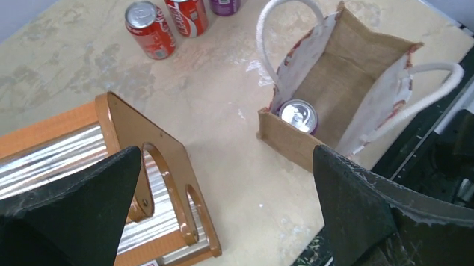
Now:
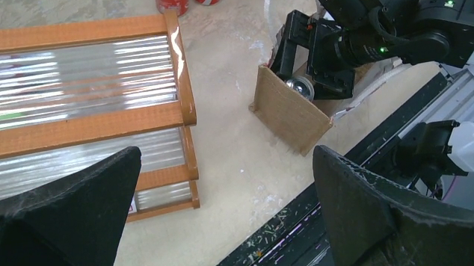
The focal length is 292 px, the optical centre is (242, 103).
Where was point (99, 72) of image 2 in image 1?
[46, 178]
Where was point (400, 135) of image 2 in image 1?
[437, 130]
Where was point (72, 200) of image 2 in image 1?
on the gripper
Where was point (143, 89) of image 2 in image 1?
hidden
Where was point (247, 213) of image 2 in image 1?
[275, 250]
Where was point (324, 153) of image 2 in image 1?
on the gripper
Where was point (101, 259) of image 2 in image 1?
on the gripper
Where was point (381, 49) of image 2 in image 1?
moved
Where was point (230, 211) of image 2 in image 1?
[256, 251]
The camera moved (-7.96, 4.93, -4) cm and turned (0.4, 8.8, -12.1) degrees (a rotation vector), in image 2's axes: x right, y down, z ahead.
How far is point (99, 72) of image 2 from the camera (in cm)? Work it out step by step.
In image 1: (46, 178)
Lens distortion: small
Without the rotation = (46, 178) rotated by (-0.4, -8.8, 12.1) degrees = (-41, 137)
Shift in x = -41 − 99 = -140 px
Pixels from centre = -41 − 242 = -283 px
Depth = (focal length × move right − pixels from centre × move ahead) ÷ shift = (292 × (-7.96) − (-283) × (-4)) ÷ (-140) = (-2324.32 − 1132) ÷ (-140) = -3456.32 ÷ (-140) = 24.7 cm
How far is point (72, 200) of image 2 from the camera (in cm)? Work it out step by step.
In image 1: it moves with the camera, so can't triangulate
Estimated depth ≈ 9.3 cm
